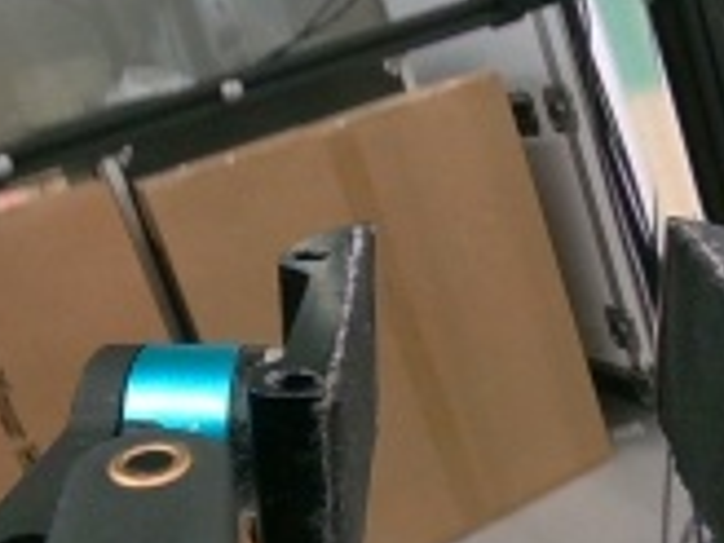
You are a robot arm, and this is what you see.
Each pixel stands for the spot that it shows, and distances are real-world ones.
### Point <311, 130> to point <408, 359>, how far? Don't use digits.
forty-nine centimetres

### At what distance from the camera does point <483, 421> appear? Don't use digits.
one hundred ninety-eight centimetres

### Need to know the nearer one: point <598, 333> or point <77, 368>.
point <77, 368>

